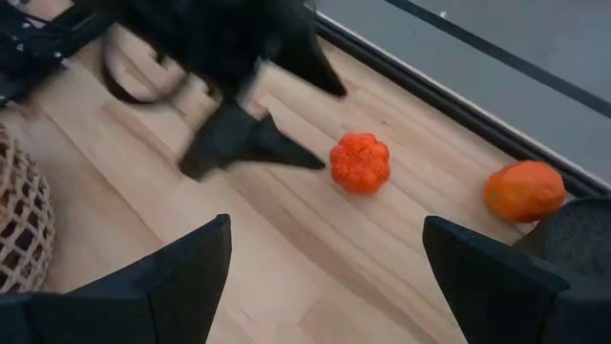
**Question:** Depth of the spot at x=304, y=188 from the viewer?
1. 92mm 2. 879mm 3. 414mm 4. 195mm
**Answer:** 3

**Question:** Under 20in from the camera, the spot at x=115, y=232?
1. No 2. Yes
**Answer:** 2

